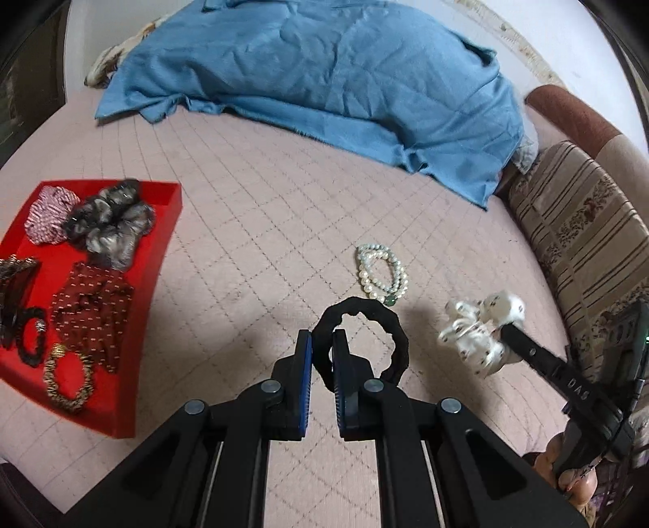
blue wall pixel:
not in this picture
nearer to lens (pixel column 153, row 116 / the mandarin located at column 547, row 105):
not in the image
pink quilt pixel:
column 252, row 228
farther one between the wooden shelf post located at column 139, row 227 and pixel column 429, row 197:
not in this picture
